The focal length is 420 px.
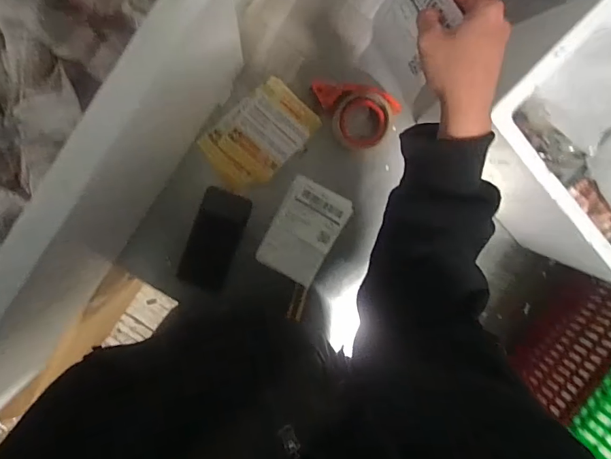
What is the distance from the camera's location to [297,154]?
2.270 ft

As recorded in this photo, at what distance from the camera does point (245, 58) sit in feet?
2.14

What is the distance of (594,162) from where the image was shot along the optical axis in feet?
1.73

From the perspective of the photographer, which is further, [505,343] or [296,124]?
[505,343]

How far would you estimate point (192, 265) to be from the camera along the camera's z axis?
684 mm

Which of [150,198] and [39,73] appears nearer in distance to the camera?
[39,73]

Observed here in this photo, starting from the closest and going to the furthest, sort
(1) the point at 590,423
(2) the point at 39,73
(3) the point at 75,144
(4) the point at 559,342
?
(3) the point at 75,144 → (2) the point at 39,73 → (1) the point at 590,423 → (4) the point at 559,342

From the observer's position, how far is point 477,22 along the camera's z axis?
35.4cm

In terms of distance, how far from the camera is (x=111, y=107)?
0.35 m

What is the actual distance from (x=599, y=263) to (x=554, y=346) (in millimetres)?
241

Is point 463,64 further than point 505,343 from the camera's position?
No

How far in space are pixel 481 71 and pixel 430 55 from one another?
0.04 m

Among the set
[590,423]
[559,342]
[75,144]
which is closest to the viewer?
[75,144]

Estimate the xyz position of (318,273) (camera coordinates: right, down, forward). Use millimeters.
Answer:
(21, 73, 710)

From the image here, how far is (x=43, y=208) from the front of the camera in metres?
0.35

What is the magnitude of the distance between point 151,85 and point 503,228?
0.63 m

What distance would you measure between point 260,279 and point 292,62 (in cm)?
35.2

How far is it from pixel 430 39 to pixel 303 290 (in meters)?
0.44

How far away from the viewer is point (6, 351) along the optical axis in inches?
21.33

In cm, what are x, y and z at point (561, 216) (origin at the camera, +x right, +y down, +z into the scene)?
(31.1, -1.6, 51.6)

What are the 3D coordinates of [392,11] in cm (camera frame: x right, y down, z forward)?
(9.2, -23.1, 45.2)

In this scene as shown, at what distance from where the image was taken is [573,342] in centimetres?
67.3

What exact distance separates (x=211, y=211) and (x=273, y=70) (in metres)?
0.24
